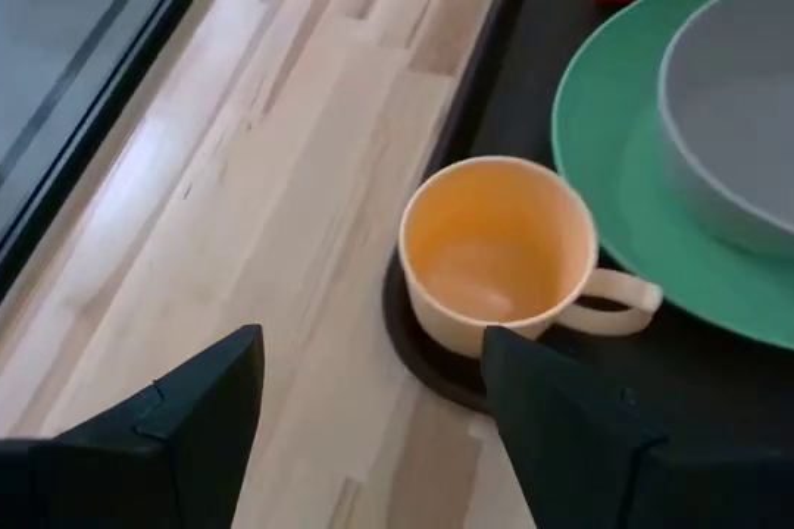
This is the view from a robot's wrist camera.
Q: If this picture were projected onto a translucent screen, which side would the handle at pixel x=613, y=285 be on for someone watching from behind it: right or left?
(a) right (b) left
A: b
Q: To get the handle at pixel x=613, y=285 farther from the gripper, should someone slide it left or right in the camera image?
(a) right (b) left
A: a
